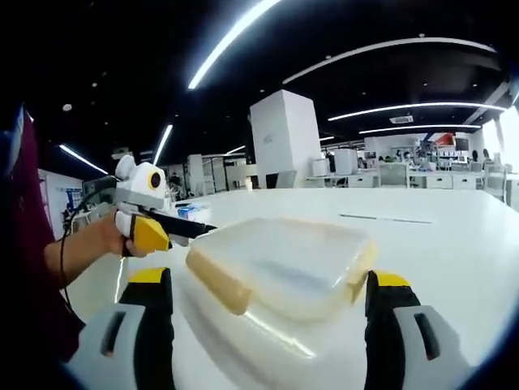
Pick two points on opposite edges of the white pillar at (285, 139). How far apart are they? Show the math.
Real size: about 146.7 cm
Edges: (254, 143), (318, 135)
Size in the image = sqrt((318 - 254)^2 + (143 - 135)^2) = 64 px
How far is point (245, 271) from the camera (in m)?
0.122
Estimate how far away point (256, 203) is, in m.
0.968
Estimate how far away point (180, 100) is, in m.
2.953
